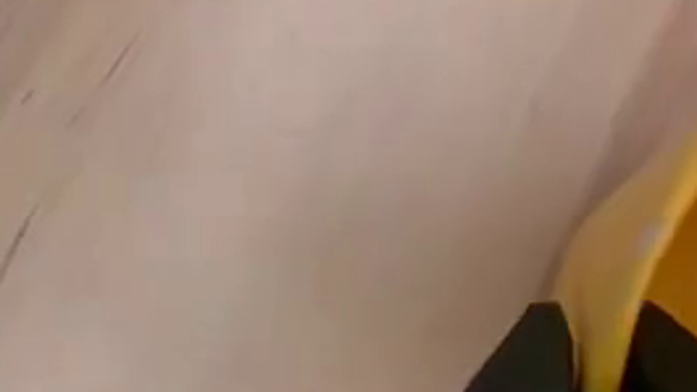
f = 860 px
What's the distance to pixel (261, 285) from the camera position, in cm?
=> About 18 centimeters
Check: pixel (408, 85) nearer than 32 centimeters to camera?
=> Yes
Let me check the distance from pixel (161, 295) to pixel (408, 85). Use cm.
=> About 7 centimeters
